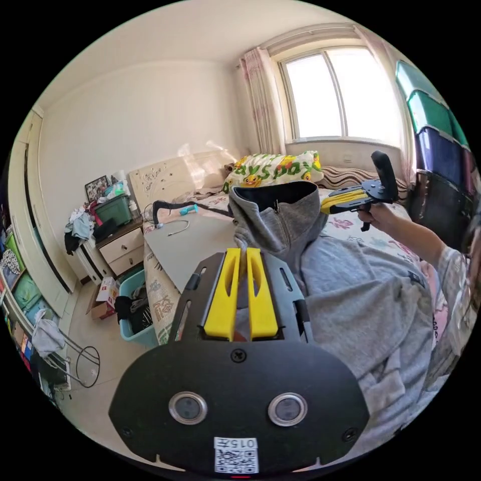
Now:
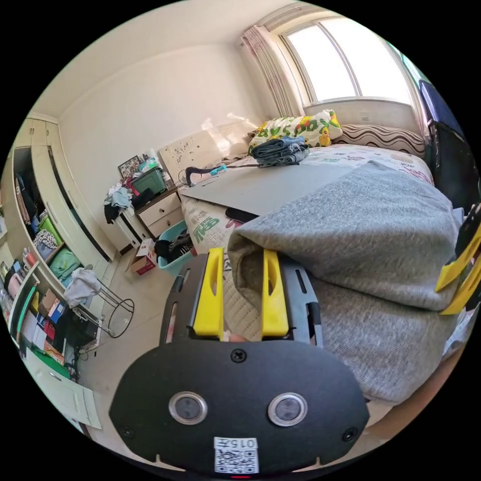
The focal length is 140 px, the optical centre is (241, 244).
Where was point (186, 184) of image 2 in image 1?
[152, 221]
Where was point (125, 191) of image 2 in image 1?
[87, 219]
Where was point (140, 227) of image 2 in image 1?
[101, 262]
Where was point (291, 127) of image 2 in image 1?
[272, 167]
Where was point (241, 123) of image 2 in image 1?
[219, 153]
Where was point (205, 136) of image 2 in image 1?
[179, 163]
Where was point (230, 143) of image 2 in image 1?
[205, 172]
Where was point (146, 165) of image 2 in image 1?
[112, 190]
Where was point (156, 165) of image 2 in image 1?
[123, 192]
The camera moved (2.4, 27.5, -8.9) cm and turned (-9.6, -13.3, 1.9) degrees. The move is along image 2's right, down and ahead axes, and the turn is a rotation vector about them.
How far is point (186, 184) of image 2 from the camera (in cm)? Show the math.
Match in image 1: (152, 221)
Lens distortion: too large to triangulate
Estimated depth ~ 152.0 cm
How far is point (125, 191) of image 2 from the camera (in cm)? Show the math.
Match in image 1: (87, 219)
Lens distortion: too large to triangulate
Estimated depth ~ 140.3 cm
